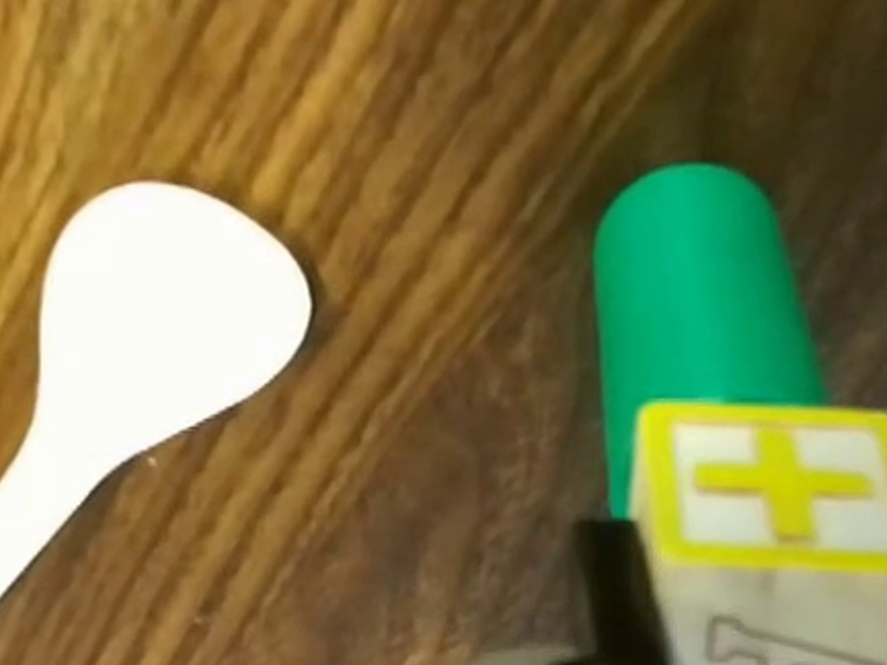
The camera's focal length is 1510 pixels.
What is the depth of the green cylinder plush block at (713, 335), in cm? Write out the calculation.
Physical span ≈ 2.9 cm
Opposite edges: (596, 343), (807, 329)
Span in the image = √((807 − 596)² + (343 − 329)²) = 211 px
Depth = focal length × physical span ÷ span in the image = 1510 × 2.9 ÷ 211 = 20.8 cm
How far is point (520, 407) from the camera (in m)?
0.248
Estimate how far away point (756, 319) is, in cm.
19.0
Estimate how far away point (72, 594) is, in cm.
27.6
